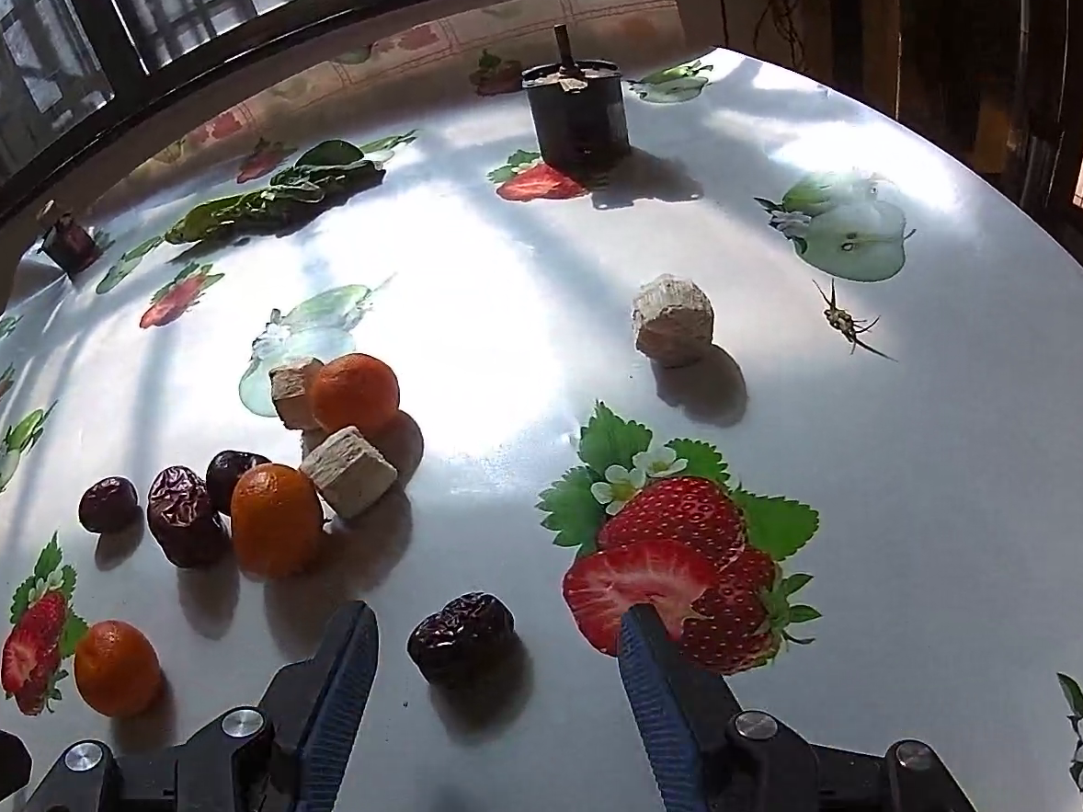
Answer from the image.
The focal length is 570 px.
**A person faces the camera. To push the orange @ (117, 668) toward the dark fruit @ (464, 638), which way should they slide it, their left or right?**
left

**Mirror this picture across its horizontal midline: is the orange @ (117, 668) now left or right of centre?**
left

